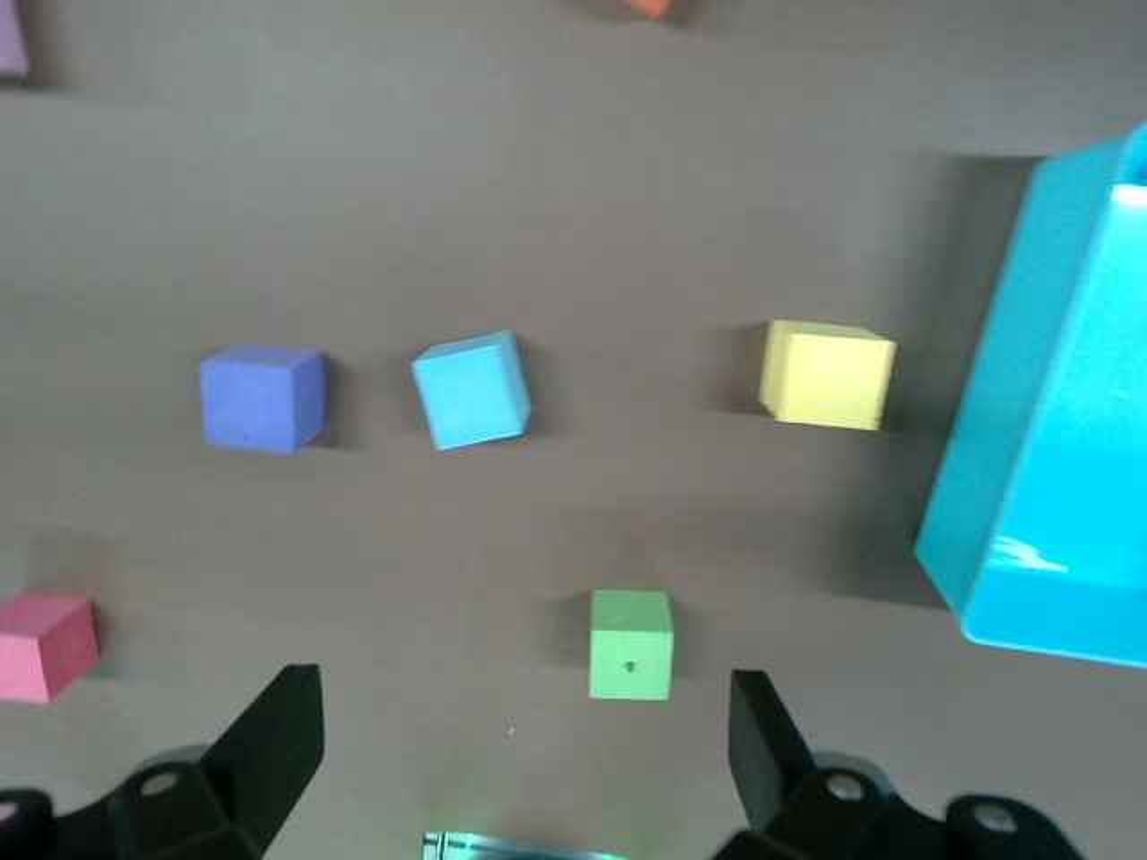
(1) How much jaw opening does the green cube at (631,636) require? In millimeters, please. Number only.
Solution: 60
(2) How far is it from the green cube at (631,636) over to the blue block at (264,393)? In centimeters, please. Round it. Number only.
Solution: 31
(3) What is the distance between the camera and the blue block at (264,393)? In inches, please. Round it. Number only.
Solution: 18
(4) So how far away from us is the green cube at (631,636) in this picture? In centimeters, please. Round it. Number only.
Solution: 51
